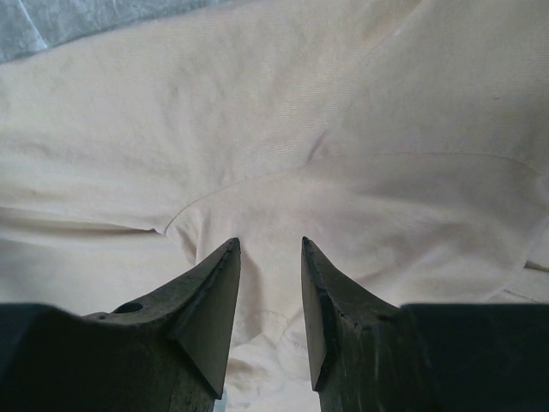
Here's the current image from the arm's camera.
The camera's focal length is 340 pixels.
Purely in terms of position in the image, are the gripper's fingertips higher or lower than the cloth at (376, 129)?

lower

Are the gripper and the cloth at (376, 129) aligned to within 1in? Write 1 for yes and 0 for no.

0

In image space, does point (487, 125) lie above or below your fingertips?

above

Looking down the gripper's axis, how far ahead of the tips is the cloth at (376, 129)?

4.7cm

